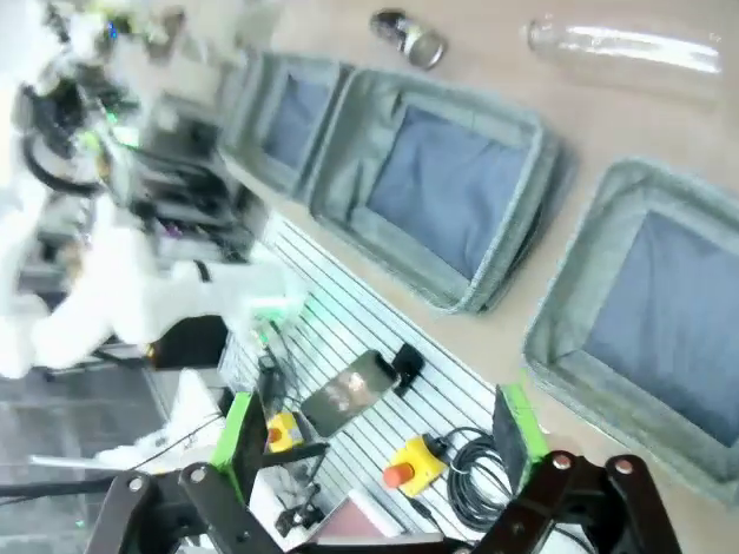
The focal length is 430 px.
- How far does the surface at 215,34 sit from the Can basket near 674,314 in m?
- around 2.19 m
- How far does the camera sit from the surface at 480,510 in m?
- around 0.58 m
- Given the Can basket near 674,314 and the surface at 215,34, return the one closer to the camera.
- the Can basket near 674,314
